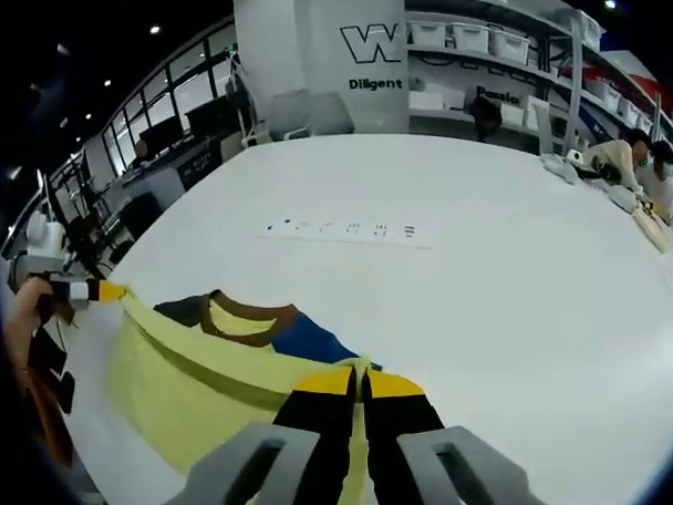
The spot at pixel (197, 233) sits 17.0 inches from the camera.
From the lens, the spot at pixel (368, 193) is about 16.9 inches away.
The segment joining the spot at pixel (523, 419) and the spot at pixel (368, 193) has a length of 16.6 inches.
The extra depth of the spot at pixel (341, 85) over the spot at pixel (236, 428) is 70.6 inches.
